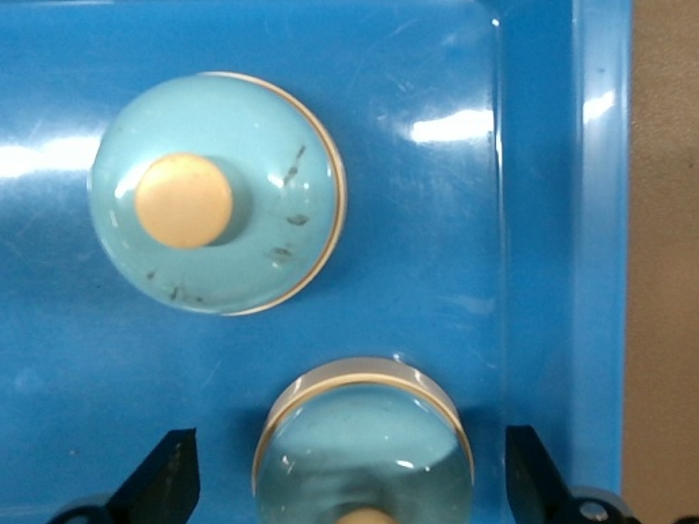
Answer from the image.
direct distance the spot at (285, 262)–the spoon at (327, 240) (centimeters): no spoon in this image
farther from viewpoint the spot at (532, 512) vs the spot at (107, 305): spot at (107, 305)
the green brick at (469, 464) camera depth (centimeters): no green brick visible
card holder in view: NO
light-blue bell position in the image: (217, 195)
